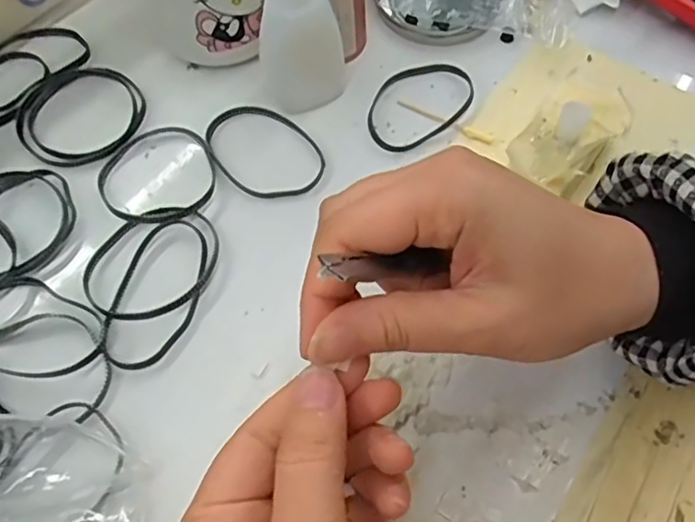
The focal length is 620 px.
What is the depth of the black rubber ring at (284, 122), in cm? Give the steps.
Edges: (209, 153), (323, 153)
Physical size ≈ 6.0 cm
Size in pixels = 323 - 209 = 114 px
Distance = focal length × physical size / size in pixels = 620 × 6.0 / 114 = 32.6 cm
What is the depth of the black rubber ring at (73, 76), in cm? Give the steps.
Edges: (15, 117), (145, 117)
Physical size ≈ 6.9 cm
Size in pixels = 145 - 15 = 130 px
Distance = focal length × physical size / size in pixels = 620 × 6.9 / 130 = 32.9 cm
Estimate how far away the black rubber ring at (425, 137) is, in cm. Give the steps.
Edges: (369, 133), (468, 74)
Physical size ≈ 6.5 cm
Size in pixels = √((468 - 369)² + (133 - 74)²) = 115 px
Distance = focal length × physical size / size in pixels = 620 × 6.5 / 115 = 35.0 cm
